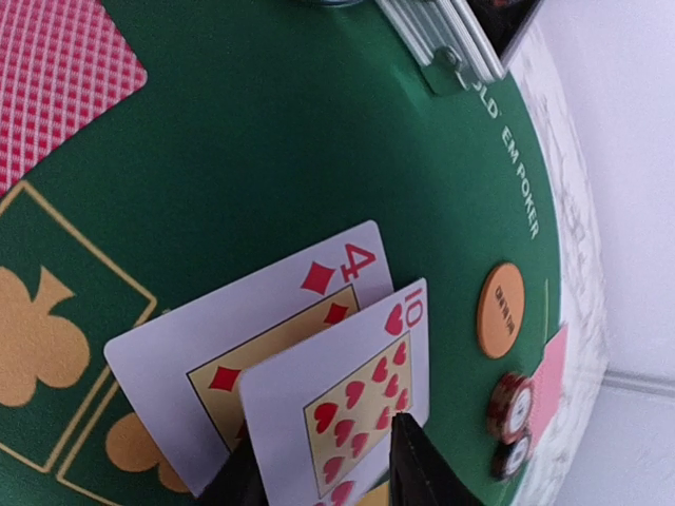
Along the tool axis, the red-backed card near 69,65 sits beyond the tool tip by 0.5 inches.
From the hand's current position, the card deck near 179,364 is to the left.
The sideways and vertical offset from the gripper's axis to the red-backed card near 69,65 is 2.4 inches to the left and 3.9 inches up.
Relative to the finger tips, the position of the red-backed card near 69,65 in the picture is higher.
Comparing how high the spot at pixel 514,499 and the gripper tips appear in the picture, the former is lower.
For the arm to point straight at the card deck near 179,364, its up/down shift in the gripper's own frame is 1.1 inches up.
